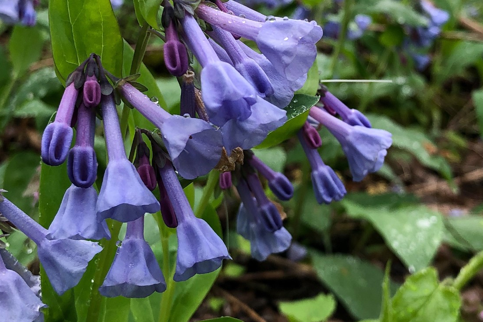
Operator: So how far is point (78, 245) from the purple trumpet flower @ (273, 39), in centimetres? No need to be exact. Answer in a sentence.
Robot: It's about 5 centimetres.
Operator: Guess how far the purple trumpet flower @ (273, 39) is from the lens. Use centimetres. No need to be exact. Tell me briefly.
Robot: Maybe 12 centimetres.
Operator: How far away does point (67, 260) sit from the point where this was shot, in centimetres? No need to be exact. Answer in a sentence.
Robot: Its depth is about 12 centimetres.
Operator: Could you estimate how far point (78, 245) is from the camera, in centimetres? No need to be exact. Tell me briefly.
Robot: Close to 12 centimetres.
Operator: What's the distance from my viewpoint to point (82, 25), in centimetres? No need to be exact. Answer in a sentence.
Robot: I'd estimate 13 centimetres.
Operator: Give me the depth of point (291, 48). Use centimetres. No need to be exact. Answer in a sentence.
Robot: The depth is 12 centimetres.
